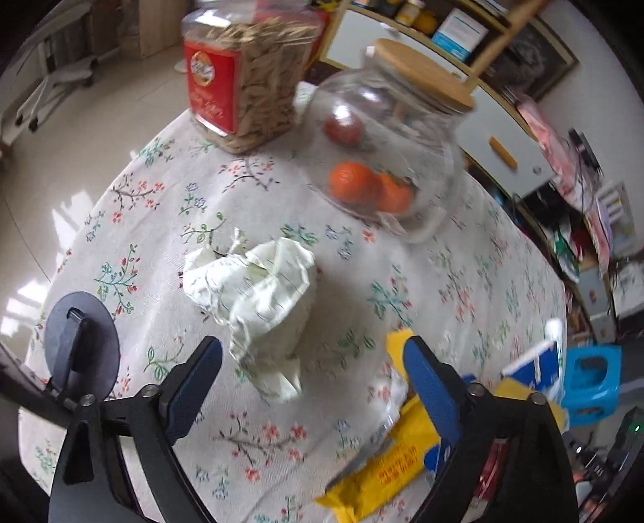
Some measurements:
Prompt: Depth-wise, the spot at pixel <435, 305> or the spot at pixel <382, 395>: which comes first? Use a full sentence.
Response: Comparing the spot at pixel <435, 305> with the spot at pixel <382, 395>, the nearer to the camera is the spot at pixel <382, 395>.

Prompt: From the viewpoint of this shot, is the spot at pixel <187, 294> under 0.2 m away? Yes or no?
Response: Yes

Prompt: Estimate the real-world distance between the spot at pixel <397, 357> and the spot at pixel <435, 305>. Use a full sentence.
Response: The Euclidean distance from the spot at pixel <397, 357> to the spot at pixel <435, 305> measures 0.062 m.

Prompt: Do you think the spot at pixel <457, 342> or the spot at pixel <491, 162> is closer to the camera? Use a full sentence.
Response: Of the spot at pixel <457, 342> and the spot at pixel <491, 162>, the lower depth value goes to the spot at pixel <457, 342>.

Prompt: Range to the spot at pixel <397, 357>? Use a full sentence.
Response: The depth of the spot at pixel <397, 357> is 0.147 m.

Prompt: how far away is the spot at pixel <241, 248> from the camera in this shot
Use a full sentence.
Response: From where the picture was taken, the spot at pixel <241, 248> is about 0.150 m away.

Prompt: Distance between the spot at pixel <457, 342> and the spot at pixel <241, 248> please
Use a full sentence.
Response: Taking depth into account, the spot at pixel <457, 342> and the spot at pixel <241, 248> are 0.181 m apart.

